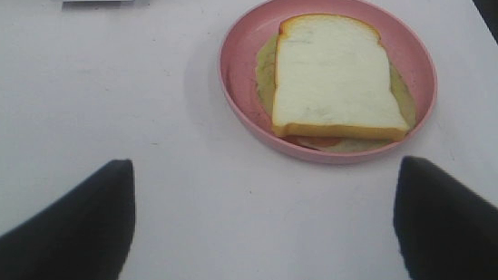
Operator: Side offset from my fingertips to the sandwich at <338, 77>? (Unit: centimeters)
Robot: 7.0 centimeters to the right
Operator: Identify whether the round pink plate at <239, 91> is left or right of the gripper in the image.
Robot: left
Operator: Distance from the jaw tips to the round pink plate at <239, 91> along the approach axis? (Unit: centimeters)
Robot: 30.5 centimeters
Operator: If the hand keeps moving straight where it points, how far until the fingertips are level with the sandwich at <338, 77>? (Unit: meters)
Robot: 0.268 meters
